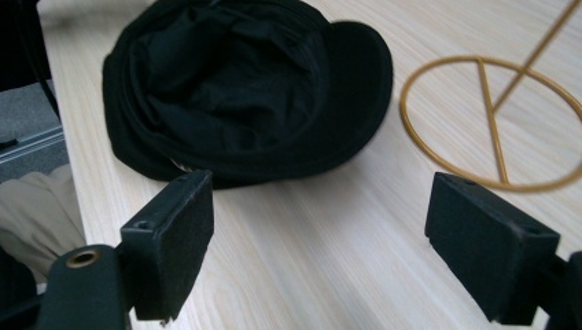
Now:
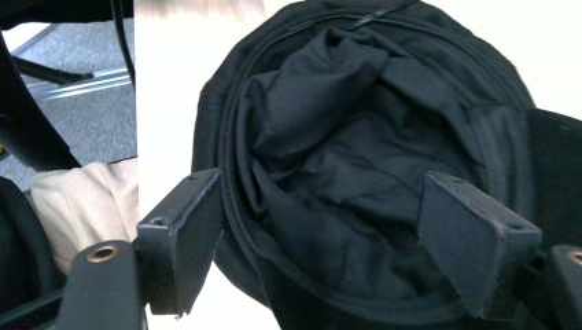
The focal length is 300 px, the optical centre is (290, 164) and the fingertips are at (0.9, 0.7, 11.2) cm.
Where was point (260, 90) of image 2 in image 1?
[143, 47]
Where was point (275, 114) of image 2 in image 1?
[155, 58]
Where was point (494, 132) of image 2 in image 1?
[310, 49]
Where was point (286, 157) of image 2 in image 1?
[172, 89]
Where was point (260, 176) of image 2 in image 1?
[154, 102]
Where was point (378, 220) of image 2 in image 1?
[242, 113]
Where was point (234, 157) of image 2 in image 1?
[132, 92]
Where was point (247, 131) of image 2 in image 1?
[138, 75]
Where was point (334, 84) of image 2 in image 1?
[192, 33]
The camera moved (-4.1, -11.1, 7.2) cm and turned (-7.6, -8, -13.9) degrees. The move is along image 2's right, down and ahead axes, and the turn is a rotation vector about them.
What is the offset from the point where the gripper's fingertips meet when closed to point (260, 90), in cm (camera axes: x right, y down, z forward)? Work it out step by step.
In image 1: (143, 47)
Lens distortion: small
Without the rotation = (143, 47) rotated by (7.6, 8, 13.9) degrees = (220, -22)
Disparity in y = -22 − 90 = -112 px
Pixels from centre = -22 − 164 = -186 px
Depth = (focal length × move down − pixels from centre × move ahead) ÷ disparity = (300 × (-11.1) − (-186) × 7.2) ÷ (-112) = (-3330 − (-1339.2)) ÷ (-112) = -1990.8 ÷ (-112) = 17.8 cm
Right of the camera = (x − centre x) × depth ÷ focal length = (260 − 290) × 17.8 ÷ 300 = -1.8 cm
Down from the camera = (y − centre y) × depth ÷ focal length = (90 − 164) × 17.8 ÷ 300 = -4.4 cm
Offset = (right, down, depth) − fingertips = (-1.8, -4.4, 17.8) − (0.9, 0.7, 11.2) = (-2.7, -5.1, 6.6) cm
Between the fingers? no
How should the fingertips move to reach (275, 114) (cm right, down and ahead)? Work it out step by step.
In image 1: (155, 58)
Lens distortion: small
Without the rotation = (155, 58) rotated by (7.6, 8, 13.9) degrees = (230, -8)
Disparity in y = -8 − 114 = -122 px
Pixels from centre = -8 − 164 = -172 px
Depth = (focal length × move down − pixels from centre × move ahead) ÷ disparity = (300 × (-11.1) − (-172) × 7.2) ÷ (-122) = (-3330 − (-1238.4)) ÷ (-122) = -2091.6 ÷ (-122) = 17.1 cm
Right of the camera = (x − centre x) × depth ÷ focal length = (275 − 290) × 17.1 ÷ 300 = -0.9 cm
Down from the camera = (y − centre y) × depth ÷ focal length = (114 − 164) × 17.1 ÷ 300 = -2.9 cm
Offset = (right, down, depth) − fingertips = (-0.9, -2.9, 17.1) − (0.9, 0.7, 11.2) = (-1.8, -3.6, 5.9) cm
Between the fingers? no
